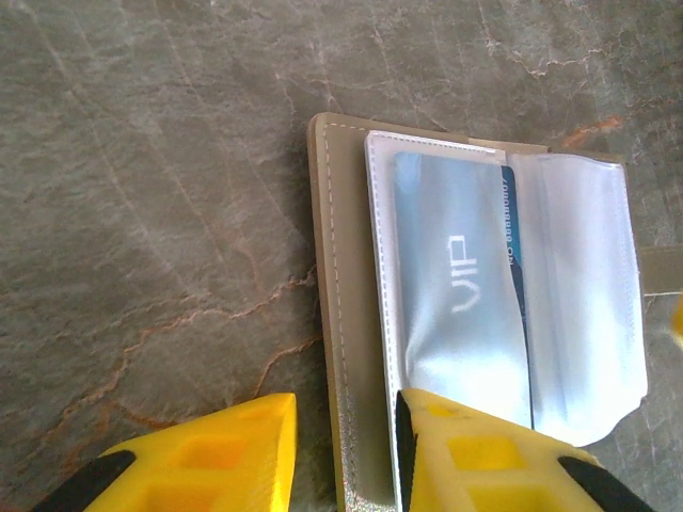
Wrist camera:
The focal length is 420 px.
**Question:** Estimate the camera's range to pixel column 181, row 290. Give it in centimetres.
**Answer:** 8.6 cm.

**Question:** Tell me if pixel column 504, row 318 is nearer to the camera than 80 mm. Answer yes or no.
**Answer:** No.

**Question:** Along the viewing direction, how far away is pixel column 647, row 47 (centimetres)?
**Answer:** 21.1 cm.

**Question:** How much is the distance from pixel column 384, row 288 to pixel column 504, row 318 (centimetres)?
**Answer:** 4.4 cm.

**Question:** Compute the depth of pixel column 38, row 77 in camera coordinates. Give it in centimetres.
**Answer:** 7.6 cm.

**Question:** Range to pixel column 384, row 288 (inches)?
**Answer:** 3.8 in.

